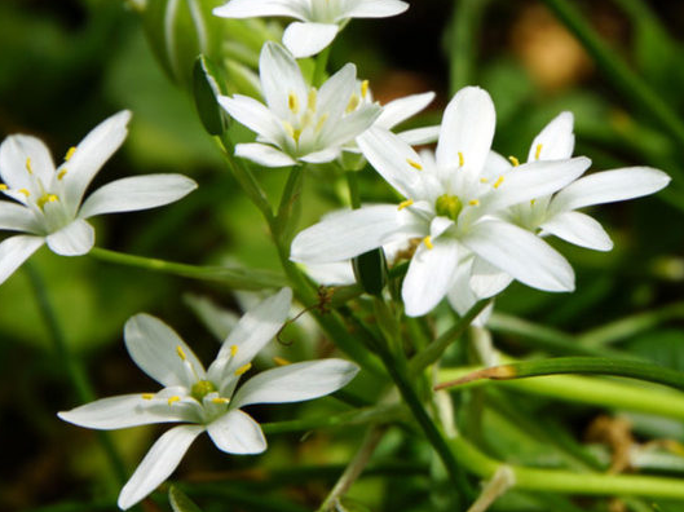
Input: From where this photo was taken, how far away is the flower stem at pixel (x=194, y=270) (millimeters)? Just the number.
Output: 184
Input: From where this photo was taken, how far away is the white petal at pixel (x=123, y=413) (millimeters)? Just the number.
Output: 176
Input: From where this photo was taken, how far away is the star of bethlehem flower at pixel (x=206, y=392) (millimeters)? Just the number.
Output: 181
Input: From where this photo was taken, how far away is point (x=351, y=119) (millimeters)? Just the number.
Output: 182
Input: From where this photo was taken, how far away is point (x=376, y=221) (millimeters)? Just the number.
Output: 172
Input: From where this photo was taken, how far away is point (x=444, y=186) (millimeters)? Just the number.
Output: 180
